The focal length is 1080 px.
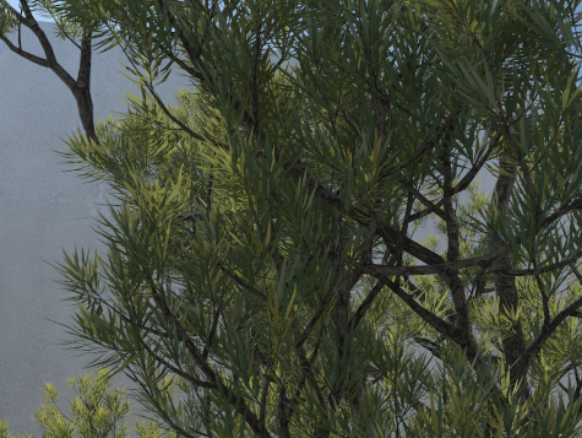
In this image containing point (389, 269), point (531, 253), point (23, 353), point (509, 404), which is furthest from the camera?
point (23, 353)

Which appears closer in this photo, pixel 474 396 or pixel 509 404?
pixel 474 396

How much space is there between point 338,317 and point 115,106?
162 inches

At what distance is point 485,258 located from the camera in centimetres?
57

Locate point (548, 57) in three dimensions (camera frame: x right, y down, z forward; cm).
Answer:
(12, -7, 55)

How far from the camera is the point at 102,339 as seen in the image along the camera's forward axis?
0.64m

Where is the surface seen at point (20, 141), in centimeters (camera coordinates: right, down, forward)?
(-111, -32, 448)

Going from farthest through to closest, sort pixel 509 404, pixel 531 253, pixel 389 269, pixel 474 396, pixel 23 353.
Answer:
pixel 23 353, pixel 509 404, pixel 474 396, pixel 389 269, pixel 531 253

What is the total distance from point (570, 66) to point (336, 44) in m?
0.17

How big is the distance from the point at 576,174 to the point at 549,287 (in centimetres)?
15

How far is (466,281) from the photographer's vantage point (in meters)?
2.67

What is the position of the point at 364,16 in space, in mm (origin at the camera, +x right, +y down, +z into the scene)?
(36, -99, 569)

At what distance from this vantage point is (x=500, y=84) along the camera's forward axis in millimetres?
583

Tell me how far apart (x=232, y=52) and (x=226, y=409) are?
0.21m

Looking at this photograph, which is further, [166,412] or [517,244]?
[166,412]

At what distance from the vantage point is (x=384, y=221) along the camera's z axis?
28.1 inches

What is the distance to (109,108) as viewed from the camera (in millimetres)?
4653

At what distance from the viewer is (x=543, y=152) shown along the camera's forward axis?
0.53 metres

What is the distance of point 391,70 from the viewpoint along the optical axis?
1.92 ft

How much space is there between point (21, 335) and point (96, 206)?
630 mm

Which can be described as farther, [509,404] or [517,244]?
[509,404]

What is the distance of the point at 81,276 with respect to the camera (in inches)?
25.6

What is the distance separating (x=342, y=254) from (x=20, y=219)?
3902mm
